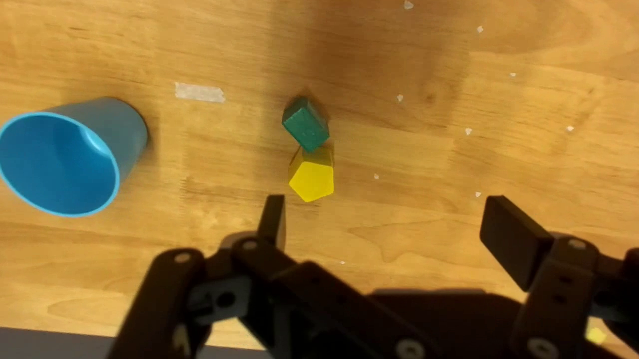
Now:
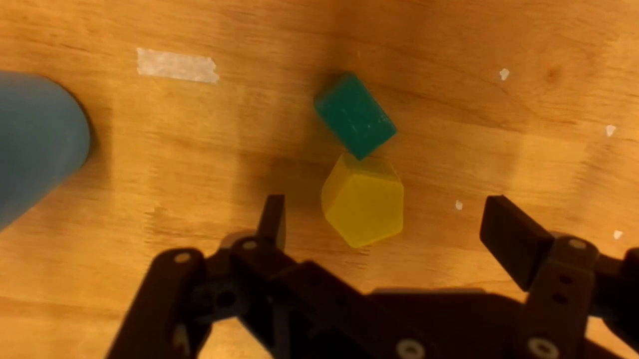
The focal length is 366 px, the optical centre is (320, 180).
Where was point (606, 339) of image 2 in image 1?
[474, 260]
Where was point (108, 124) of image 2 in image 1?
[157, 126]
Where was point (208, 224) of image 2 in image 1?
[220, 187]
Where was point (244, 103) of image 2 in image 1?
[240, 114]
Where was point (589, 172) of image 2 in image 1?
[457, 156]
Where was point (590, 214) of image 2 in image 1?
[459, 182]
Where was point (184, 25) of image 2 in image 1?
[203, 68]
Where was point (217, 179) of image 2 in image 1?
[225, 160]
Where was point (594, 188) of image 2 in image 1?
[460, 166]
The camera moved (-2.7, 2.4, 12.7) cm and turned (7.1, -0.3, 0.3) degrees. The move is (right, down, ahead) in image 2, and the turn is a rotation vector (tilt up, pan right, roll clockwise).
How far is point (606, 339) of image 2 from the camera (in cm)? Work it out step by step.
Same point in image 1: (474, 260)
Lens distortion: small
With the camera's turn undone = (474, 260) rotated by (-7.1, 0.3, -0.3) degrees = (482, 308)
Parallax in x = 482 - 606 = -124 px
Pixels from centre = 482 - 320 = 162 px
Depth = (focal length × move right - pixels from centre × move ahead) / parallax = (366 × (-2.7) - 162 × 12.7) / (-124) = (-988.2 - 2057.4) / (-124) = -3045.6 / (-124) = 24.6 cm
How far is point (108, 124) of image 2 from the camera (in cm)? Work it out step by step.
Same point in image 1: (157, 126)
Lens distortion: small
With the camera's turn undone = (157, 126) rotated by (-7.1, 0.3, -0.3) degrees = (161, 173)
Parallax in x = 161 - 108 = 53 px
Pixels from centre = 161 - 320 = -159 px
Depth = (focal length × move right - pixels from centre × move ahead) / parallax = (366 × (-2.7) - (-159) × 12.7) / 53 = (-988.2 - (-2019.3)) / 53 = 1031.1 / 53 = 19.5 cm
